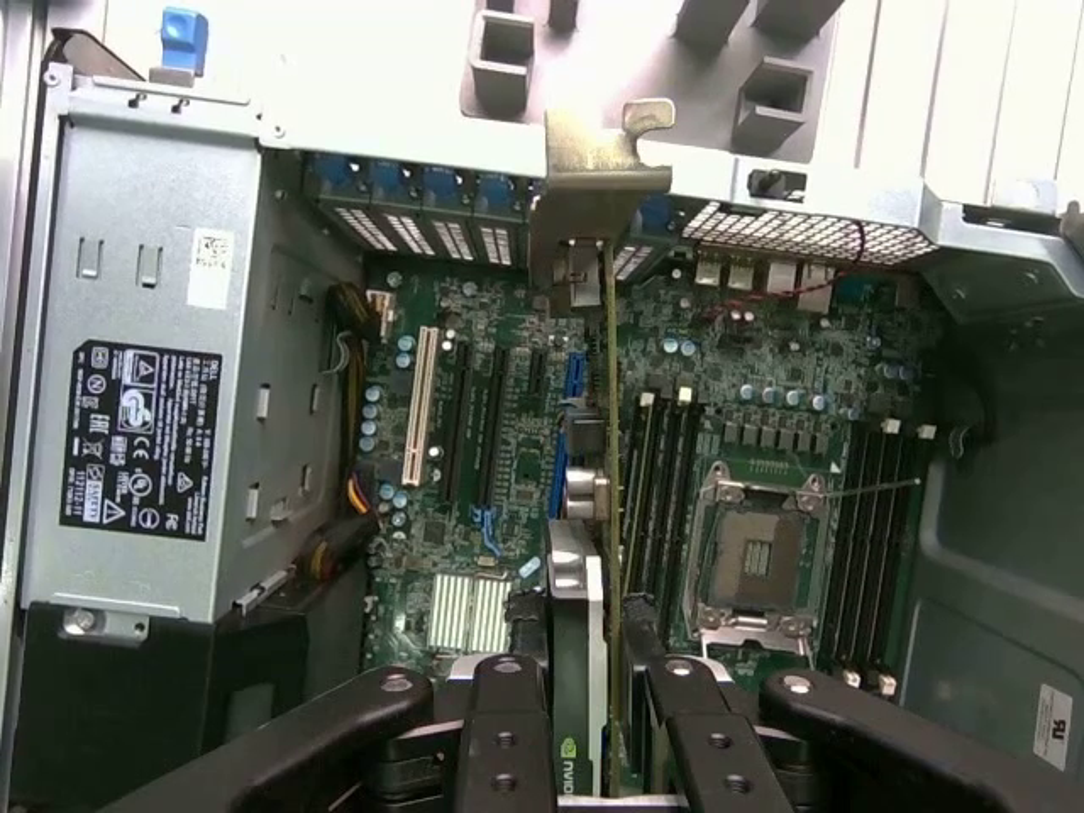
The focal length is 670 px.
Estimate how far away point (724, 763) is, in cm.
8.2
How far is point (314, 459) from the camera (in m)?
0.32
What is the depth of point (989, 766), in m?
0.08
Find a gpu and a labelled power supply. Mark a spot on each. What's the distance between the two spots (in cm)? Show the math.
Gpu: at (575, 627), depth ~ 13.7 cm
Labelled power supply: at (144, 356), depth ~ 22.4 cm
Difference across the image ~ 15.5 cm
Depth difference = 22.4 - 13.7 = 8.7 cm
Distance = sqrt(difference across the image**2 + depth difference**2) = sqrt(15.5**2 + 8.7**2) = 17.8 cm
